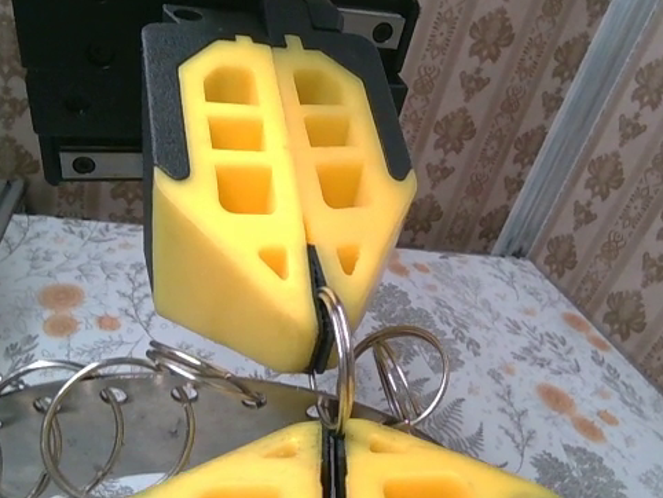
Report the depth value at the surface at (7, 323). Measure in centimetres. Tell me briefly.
The surface at (7, 323) is at a depth of 44.7cm.

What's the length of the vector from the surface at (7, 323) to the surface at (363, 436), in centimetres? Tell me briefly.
A string stretched from the surface at (7, 323) to the surface at (363, 436) would measure 46.0cm.

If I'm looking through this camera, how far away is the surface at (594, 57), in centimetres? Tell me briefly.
Relative to the camera, the surface at (594, 57) sits at a depth of 74.8cm.

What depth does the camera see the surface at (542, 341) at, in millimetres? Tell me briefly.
The z-distance from the camera to the surface at (542, 341) is 644mm.

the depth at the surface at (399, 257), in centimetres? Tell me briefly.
The depth of the surface at (399, 257) is 72.8cm.

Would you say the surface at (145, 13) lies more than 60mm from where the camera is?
Yes

